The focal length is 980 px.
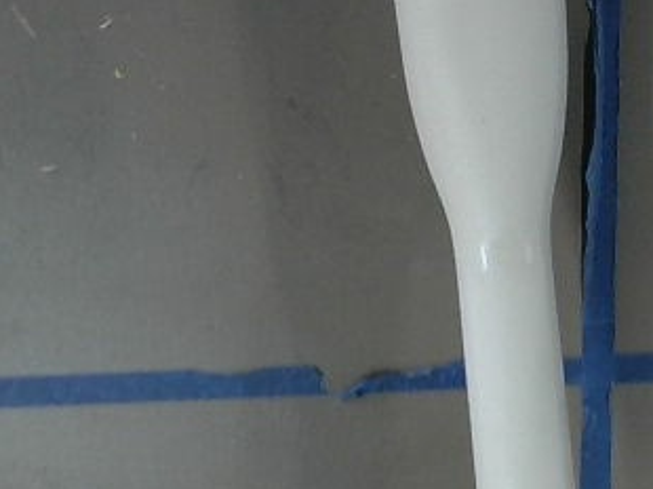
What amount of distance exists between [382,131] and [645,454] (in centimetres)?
12.9

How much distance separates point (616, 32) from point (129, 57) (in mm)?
133

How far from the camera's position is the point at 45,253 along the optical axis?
0.295m

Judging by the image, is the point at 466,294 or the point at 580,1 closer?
the point at 466,294

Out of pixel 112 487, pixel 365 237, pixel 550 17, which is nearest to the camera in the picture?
pixel 550 17

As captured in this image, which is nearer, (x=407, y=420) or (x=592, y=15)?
(x=592, y=15)

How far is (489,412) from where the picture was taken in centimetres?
22.4

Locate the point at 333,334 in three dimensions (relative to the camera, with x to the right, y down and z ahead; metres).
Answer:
(0.002, 0.027, 0.293)

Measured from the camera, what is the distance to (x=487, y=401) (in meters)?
0.224

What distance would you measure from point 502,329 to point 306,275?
0.268 ft

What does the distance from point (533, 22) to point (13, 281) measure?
0.169 meters

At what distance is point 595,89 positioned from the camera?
0.270 metres

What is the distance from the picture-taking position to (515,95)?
8.63 inches

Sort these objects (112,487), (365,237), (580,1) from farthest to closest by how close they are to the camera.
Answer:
(112,487) > (365,237) > (580,1)

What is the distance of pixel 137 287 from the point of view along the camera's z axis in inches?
11.60

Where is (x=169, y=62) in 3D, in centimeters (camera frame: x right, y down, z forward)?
(-4.2, -4.9, 28.0)

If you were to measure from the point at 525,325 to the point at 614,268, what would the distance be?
0.071m

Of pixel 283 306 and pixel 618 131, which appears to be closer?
pixel 618 131

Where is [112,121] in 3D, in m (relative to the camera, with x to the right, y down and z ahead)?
(-0.058, -0.034, 0.285)

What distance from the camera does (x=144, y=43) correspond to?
0.280 metres

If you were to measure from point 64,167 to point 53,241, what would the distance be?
0.071 feet

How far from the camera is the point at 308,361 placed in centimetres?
29.6

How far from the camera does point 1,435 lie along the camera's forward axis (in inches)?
12.14
